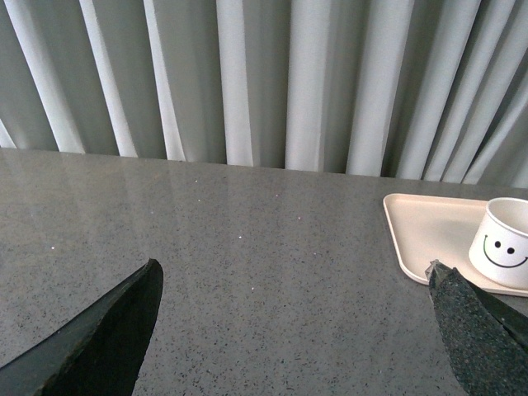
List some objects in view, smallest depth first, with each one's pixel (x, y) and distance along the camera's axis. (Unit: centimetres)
1. white smiley face mug: [498, 250], 40.9 cm
2. beige tray: [424, 229], 52.8 cm

